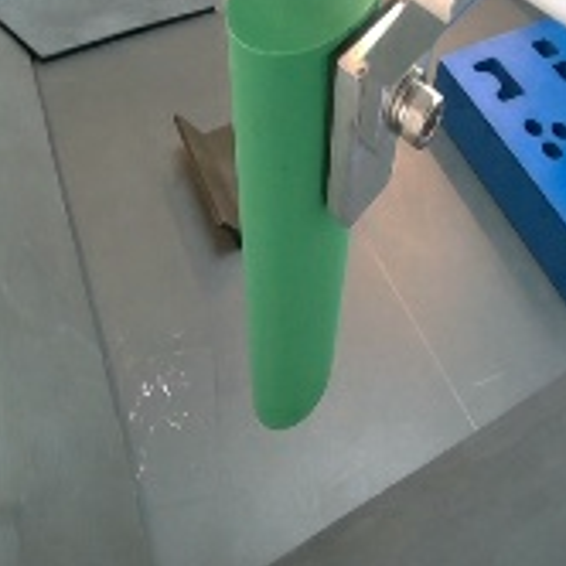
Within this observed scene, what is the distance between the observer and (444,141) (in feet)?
1.867

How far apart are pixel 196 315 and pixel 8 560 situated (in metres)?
0.205

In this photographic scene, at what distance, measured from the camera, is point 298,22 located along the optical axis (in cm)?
11.1

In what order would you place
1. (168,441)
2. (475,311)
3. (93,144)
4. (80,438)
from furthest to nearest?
(93,144)
(475,311)
(168,441)
(80,438)

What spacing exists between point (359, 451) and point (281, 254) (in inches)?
11.16

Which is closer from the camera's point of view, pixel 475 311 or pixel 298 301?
pixel 298 301

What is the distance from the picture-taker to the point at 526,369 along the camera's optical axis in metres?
0.444

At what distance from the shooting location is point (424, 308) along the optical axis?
18.50 inches

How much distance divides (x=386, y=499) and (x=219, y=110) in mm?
359

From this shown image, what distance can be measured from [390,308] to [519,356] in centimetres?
11.1

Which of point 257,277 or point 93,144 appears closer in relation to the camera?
point 257,277

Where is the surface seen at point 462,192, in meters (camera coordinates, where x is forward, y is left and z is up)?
(0.535, -0.181, 0.069)

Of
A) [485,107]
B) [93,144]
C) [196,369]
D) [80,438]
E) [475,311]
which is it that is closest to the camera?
[80,438]

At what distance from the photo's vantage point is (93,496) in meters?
0.355

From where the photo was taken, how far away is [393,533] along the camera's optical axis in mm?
342

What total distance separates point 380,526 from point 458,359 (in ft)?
0.476

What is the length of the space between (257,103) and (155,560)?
0.318m

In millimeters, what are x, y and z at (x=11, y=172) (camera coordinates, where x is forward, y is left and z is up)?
(472, 243, 75)

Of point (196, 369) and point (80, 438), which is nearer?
point (80, 438)

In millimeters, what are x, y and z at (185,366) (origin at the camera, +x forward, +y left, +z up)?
(439, 79, -51)

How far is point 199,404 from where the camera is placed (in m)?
0.424

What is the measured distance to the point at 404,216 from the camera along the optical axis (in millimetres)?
519

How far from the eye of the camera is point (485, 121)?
514 millimetres
